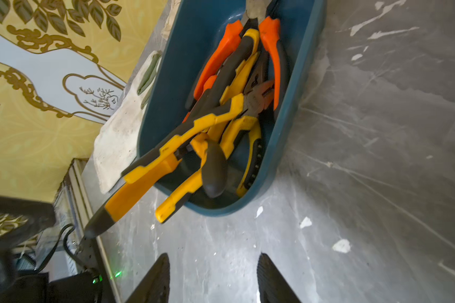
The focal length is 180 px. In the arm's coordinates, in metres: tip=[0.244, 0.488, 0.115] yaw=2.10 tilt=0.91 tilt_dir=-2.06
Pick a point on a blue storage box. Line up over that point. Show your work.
Blue storage box: at (203, 18)
Where the gripper would land: (268, 241)
Gap right in the picture ≈ -0.049 m
Gap up in the picture ≈ 0.252 m
Picture right, in the arm's axes = (cos(yaw), sin(yaw)) = (cos(2.10), sin(2.10)) = (-0.505, 0.863)
Picture up, in the arm's axes = (-sin(yaw), cos(yaw)) = (-0.863, -0.505)
Move = gap right × picture right + gap up × picture up = -0.049 × (-0.505, 0.863) + 0.252 × (-0.863, -0.505) = (-0.193, -0.170) m
Goal = tip + move = (0.244, 0.488) + (-0.193, -0.170) = (0.051, 0.318) m
Distance to move = √((-0.193)² + (-0.170)²) = 0.257 m
Lined up before moving (within 0.02 m)? 0.257 ≥ 0.02, so no
